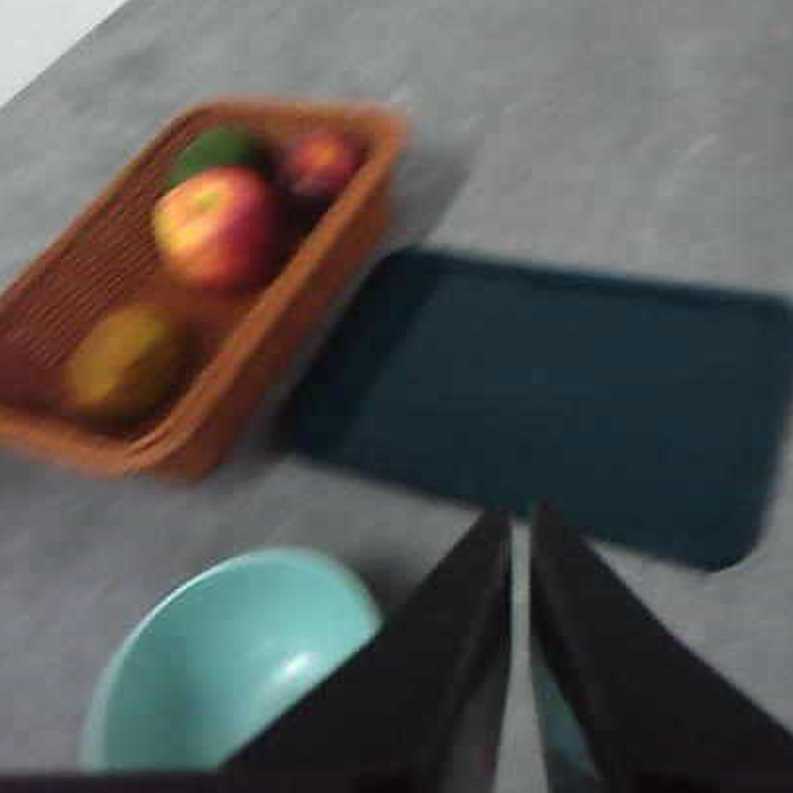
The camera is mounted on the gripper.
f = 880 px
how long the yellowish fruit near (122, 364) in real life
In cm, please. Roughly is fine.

8 cm.

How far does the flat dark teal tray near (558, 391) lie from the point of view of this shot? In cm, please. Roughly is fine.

47 cm.

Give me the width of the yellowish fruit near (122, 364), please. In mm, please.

53 mm.

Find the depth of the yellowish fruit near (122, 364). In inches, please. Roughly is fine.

19 in.

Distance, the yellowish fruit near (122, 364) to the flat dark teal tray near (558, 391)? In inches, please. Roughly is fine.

9 in.

